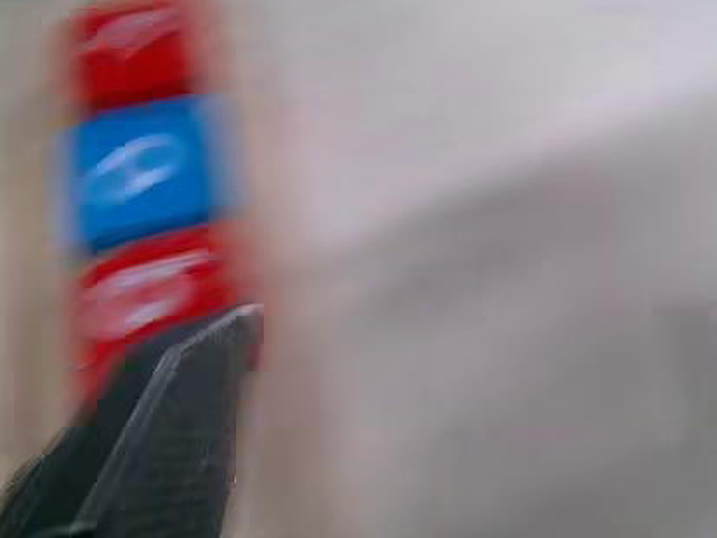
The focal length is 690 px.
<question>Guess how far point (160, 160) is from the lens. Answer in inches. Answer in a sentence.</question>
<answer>Relative to the camera, point (160, 160) sits at a depth of 6.0 inches.</answer>
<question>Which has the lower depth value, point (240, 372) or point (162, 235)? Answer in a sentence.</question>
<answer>Of point (240, 372) and point (162, 235), the camera is closer to point (240, 372).</answer>
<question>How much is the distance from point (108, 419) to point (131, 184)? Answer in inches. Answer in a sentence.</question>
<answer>Point (108, 419) and point (131, 184) are 3.6 inches apart.</answer>
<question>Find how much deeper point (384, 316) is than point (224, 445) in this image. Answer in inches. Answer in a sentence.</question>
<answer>The additional distance from the camera to point (384, 316), beyond point (224, 445), is 2.5 inches.</answer>
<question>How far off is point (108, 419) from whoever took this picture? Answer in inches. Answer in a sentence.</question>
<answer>From the viewpoint of this photo, point (108, 419) is 2.6 inches away.</answer>
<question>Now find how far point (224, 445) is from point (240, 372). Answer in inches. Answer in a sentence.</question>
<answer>The estimated distance from point (224, 445) to point (240, 372) is 0.5 inches.</answer>
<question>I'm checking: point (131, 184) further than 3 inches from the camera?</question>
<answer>yes</answer>
